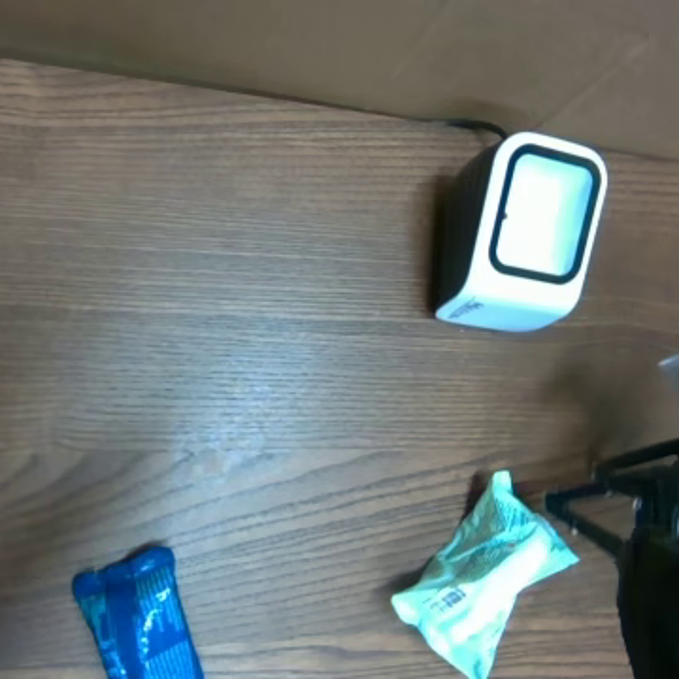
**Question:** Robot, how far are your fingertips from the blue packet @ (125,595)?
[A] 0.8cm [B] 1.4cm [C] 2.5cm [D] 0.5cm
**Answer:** [C]

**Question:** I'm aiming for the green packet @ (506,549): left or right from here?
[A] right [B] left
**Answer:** [A]

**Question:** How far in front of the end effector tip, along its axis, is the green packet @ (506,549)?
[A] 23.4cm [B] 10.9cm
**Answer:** [A]

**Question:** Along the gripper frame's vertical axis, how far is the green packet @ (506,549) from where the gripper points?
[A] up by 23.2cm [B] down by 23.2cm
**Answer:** [B]

